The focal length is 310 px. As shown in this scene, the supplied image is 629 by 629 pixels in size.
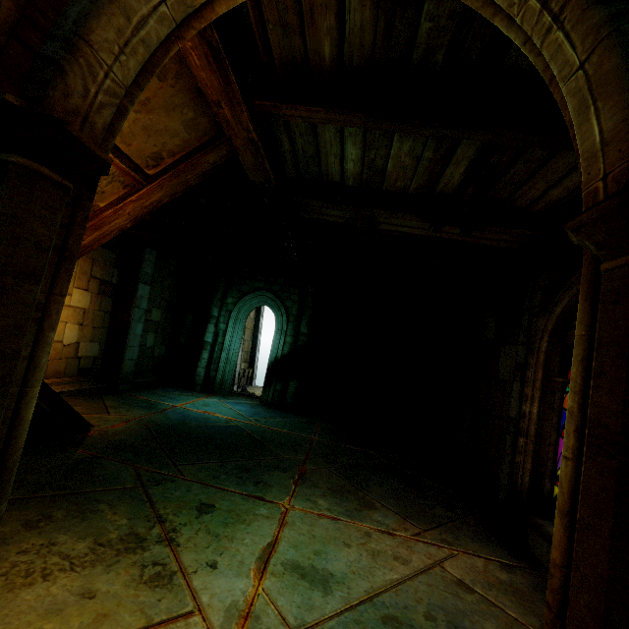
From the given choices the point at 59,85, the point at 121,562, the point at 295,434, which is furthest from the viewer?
the point at 295,434

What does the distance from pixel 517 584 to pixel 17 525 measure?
6.11m

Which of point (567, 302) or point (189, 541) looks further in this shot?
point (567, 302)

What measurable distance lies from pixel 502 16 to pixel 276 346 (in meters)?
11.6

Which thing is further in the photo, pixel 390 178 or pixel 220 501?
pixel 220 501

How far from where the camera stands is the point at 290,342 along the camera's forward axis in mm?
12234

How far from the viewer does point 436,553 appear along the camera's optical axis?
4492mm

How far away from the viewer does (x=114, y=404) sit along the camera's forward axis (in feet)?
27.8

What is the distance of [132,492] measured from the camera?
4.50m

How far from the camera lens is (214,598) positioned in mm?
3020

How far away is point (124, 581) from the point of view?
118 inches

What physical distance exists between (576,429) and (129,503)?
5.09 metres

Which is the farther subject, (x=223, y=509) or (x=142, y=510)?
(x=223, y=509)

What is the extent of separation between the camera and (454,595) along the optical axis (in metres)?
3.72

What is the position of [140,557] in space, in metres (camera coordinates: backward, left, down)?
(-3.33, 1.85, 2.58)

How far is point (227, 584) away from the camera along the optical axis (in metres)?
3.21

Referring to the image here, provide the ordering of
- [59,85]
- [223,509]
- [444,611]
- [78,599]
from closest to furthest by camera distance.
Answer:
[59,85]
[78,599]
[444,611]
[223,509]

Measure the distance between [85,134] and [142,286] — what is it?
10.4 m

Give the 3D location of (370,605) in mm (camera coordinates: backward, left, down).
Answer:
(-3301, -583, 3058)

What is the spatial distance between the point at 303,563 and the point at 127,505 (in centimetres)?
243

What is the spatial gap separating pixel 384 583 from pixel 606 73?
475 cm

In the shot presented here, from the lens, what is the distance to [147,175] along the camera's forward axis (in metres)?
3.48

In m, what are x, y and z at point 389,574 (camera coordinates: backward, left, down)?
(-3.85, -0.92, 3.19)
